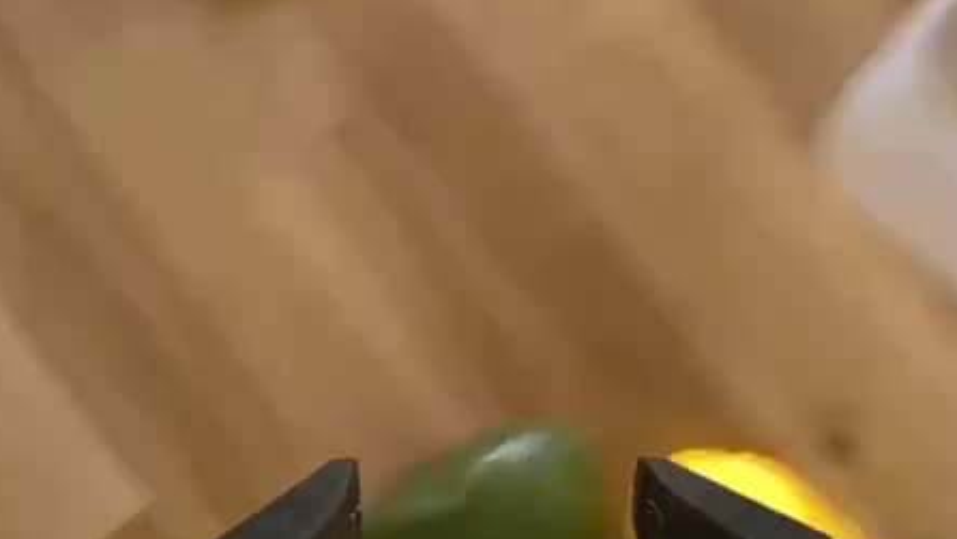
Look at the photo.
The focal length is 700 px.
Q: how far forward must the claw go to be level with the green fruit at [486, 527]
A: ~4.8 centimetres
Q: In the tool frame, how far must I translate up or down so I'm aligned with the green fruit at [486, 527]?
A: 3.8 centimetres down
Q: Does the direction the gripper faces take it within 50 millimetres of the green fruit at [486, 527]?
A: yes
